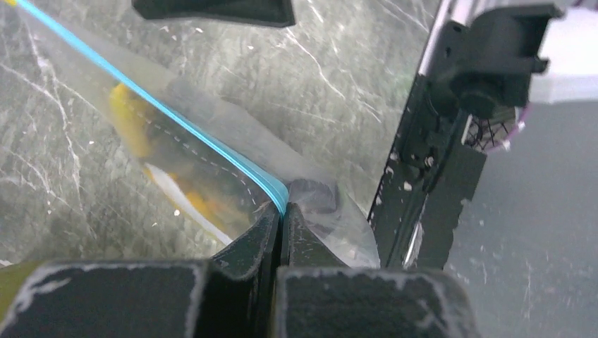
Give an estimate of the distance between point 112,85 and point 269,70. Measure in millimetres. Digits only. 192
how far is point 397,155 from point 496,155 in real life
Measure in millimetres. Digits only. 137
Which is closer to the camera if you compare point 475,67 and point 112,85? point 475,67
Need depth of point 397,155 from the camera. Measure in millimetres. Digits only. 387
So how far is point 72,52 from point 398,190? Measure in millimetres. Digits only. 436
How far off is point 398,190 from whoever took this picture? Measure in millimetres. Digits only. 390
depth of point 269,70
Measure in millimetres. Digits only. 382
